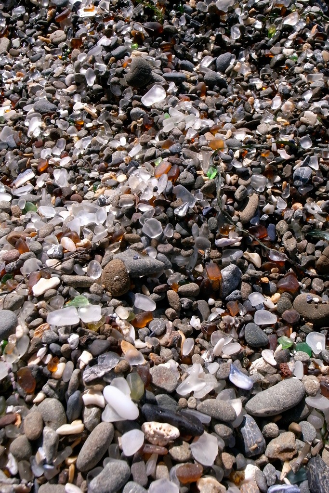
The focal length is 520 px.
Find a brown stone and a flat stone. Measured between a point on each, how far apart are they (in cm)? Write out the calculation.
Brown stone: at (116, 278), depth: about 31.2 cm
Flat stone: at (276, 398), depth: about 29.7 cm
Gap across the image: about 11.5 cm
Depth gap = 31.2 - 29.7 = 1.5 cm
Total distance = sqrt(gap across the image^2 + depth gap^2) = sqrt(11.5^2 + 1.5^2) = 11.6 cm
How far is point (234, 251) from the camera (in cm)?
34.6
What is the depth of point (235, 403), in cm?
29.6
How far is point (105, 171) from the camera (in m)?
0.388
